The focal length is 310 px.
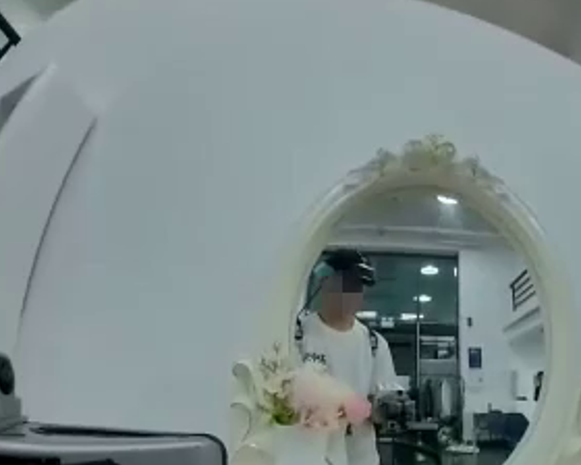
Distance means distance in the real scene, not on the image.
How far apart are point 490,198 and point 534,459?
0.464 metres

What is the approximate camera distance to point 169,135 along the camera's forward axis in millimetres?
873

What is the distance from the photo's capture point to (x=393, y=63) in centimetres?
76.9

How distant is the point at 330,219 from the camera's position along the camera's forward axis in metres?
0.580

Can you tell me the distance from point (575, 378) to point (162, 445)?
52.9 centimetres

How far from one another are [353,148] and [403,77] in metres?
0.257

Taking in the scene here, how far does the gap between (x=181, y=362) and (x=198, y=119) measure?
0.583m

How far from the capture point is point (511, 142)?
21.96 inches

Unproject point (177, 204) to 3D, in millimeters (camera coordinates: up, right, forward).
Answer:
(64, -238, 732)

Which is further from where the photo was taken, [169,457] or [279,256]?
[279,256]

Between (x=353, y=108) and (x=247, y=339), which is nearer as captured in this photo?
(x=247, y=339)

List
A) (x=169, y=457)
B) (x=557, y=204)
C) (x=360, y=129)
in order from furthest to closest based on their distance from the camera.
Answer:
(x=360, y=129) → (x=557, y=204) → (x=169, y=457)

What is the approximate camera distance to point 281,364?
1.220 feet

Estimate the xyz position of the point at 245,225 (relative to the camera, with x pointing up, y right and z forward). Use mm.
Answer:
(14, -82, 639)

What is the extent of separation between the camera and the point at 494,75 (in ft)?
2.258

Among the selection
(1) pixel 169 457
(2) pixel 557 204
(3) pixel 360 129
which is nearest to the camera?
(1) pixel 169 457

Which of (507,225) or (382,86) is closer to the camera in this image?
(507,225)

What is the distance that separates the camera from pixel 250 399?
18.58 inches

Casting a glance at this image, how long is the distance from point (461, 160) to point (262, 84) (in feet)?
1.801

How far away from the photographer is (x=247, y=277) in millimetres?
587

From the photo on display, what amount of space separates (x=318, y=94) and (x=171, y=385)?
2.191 feet

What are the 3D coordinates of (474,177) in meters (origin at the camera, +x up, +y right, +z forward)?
(0.118, 0.315, 0.518)

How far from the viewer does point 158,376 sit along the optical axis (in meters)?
0.562
